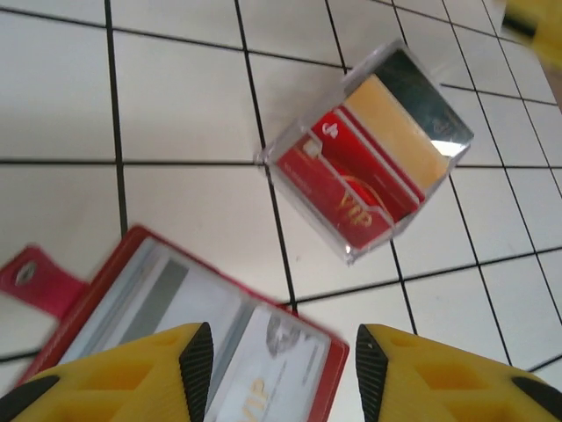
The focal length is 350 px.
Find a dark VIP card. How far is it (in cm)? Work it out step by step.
Pixel: (397, 72)
Edges: (386, 59), (458, 143)
Span in pixels = √((458 − 386)² + (143 − 59)²) = 111 px
Real span ≈ 8.0 cm
Distance from the camera = focal length × real span / span in pixels = 350 × 8.0 / 111 = 25.2 cm
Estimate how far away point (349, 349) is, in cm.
23.9
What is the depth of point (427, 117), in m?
0.247
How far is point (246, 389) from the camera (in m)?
0.201
